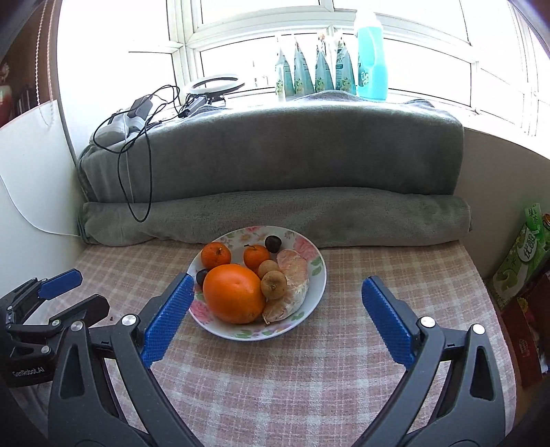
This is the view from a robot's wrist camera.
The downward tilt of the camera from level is 38 deg.
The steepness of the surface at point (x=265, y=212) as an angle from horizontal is 63 deg.
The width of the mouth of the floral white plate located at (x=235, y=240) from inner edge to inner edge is 16.7 centimetres.
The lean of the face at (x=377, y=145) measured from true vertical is 3 deg.
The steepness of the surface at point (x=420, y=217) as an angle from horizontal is 37 deg.
